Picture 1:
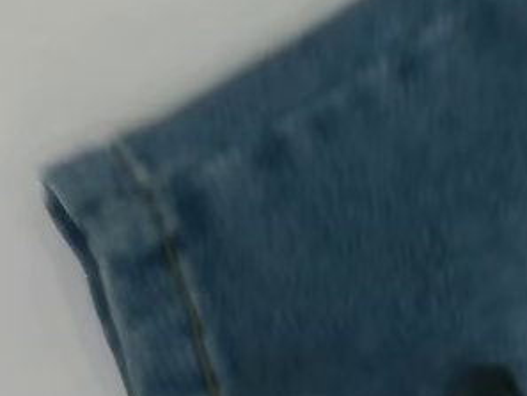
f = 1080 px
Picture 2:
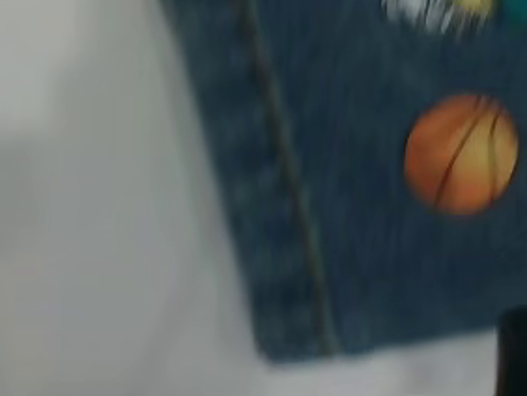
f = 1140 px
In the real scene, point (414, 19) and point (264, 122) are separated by 4.0 centimetres, point to point.
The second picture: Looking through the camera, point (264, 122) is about 24.8 centimetres away.
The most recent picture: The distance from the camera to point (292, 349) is 25.7 centimetres.
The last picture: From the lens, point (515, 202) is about 26.0 centimetres away.
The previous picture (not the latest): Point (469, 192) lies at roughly 24.0 centimetres from the camera.
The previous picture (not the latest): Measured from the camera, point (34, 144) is 26.1 centimetres away.
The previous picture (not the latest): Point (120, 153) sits 25.5 centimetres from the camera.
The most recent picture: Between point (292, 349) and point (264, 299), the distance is 1.3 centimetres.
